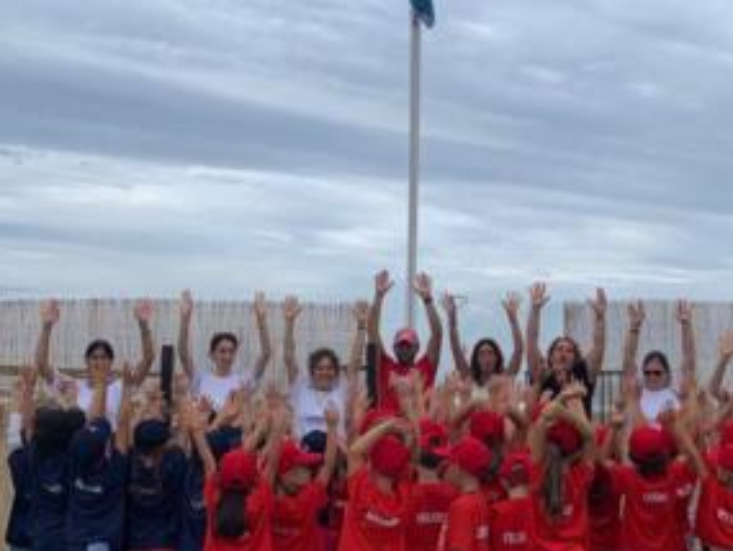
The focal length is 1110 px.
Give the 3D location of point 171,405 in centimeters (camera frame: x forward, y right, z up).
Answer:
(970, -163, -110)

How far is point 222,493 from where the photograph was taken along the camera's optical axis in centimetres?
672

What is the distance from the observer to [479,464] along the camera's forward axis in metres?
6.15

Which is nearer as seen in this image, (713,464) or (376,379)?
(713,464)

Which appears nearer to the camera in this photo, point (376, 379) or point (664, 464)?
point (664, 464)

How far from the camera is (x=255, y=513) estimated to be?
6759 millimetres

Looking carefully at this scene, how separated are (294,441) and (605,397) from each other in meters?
4.33

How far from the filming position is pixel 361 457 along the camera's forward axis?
6529 millimetres

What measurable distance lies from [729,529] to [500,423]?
5.64ft

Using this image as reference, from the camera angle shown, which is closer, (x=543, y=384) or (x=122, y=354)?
(x=543, y=384)

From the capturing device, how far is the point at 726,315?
10628 mm

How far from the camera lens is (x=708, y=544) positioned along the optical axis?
6999mm

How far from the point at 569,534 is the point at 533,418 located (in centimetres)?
77

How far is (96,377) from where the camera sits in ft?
26.7

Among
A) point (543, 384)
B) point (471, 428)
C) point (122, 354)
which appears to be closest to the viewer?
point (471, 428)

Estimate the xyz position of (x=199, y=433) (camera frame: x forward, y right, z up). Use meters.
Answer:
(7.14, -1.03, -0.99)

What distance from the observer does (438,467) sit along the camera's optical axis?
679cm

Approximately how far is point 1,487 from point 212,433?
532 cm

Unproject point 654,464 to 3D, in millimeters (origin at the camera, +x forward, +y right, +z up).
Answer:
(6997, 1849, -1216)

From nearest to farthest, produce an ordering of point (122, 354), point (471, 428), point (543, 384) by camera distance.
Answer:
point (471, 428), point (543, 384), point (122, 354)

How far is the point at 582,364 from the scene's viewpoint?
850 cm

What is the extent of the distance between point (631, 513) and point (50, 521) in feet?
12.5

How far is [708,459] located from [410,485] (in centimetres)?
200
